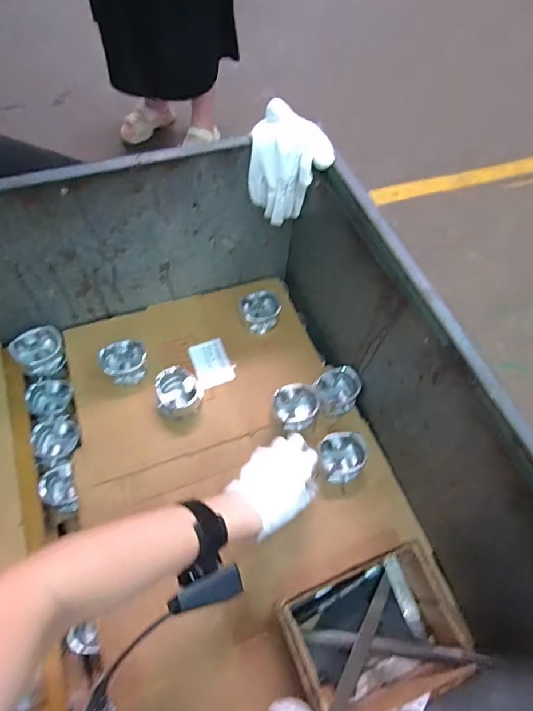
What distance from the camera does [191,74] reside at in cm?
149.6

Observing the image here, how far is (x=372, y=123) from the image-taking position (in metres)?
1.689

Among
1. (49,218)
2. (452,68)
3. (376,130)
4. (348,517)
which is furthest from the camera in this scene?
(376,130)

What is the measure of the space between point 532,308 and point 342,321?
0.973 metres

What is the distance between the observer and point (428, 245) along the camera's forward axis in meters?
1.669

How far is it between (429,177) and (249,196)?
1.318 m

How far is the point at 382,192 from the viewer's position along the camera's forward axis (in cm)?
168.2

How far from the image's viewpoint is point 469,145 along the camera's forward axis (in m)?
1.726

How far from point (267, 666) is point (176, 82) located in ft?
5.516

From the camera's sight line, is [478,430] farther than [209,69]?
No

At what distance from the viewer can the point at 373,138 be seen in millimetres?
1701

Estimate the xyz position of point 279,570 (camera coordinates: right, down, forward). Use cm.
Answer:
(1.9, 31.6, 62.9)

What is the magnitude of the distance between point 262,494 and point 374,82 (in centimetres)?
171.5

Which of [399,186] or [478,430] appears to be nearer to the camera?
[478,430]

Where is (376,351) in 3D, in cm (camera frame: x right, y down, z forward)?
(16.5, -0.6, 64.0)

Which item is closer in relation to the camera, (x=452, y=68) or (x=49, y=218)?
(x=49, y=218)

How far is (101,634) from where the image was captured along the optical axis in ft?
1.928

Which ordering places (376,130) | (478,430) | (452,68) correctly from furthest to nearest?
1. (376,130)
2. (452,68)
3. (478,430)

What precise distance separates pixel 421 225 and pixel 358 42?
2.410 ft

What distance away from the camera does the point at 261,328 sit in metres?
0.809

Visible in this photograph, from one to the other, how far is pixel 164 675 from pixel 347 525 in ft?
1.041

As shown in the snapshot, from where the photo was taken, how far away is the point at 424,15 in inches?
57.09

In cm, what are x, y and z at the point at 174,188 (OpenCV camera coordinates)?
(-13.8, -24.9, 63.8)
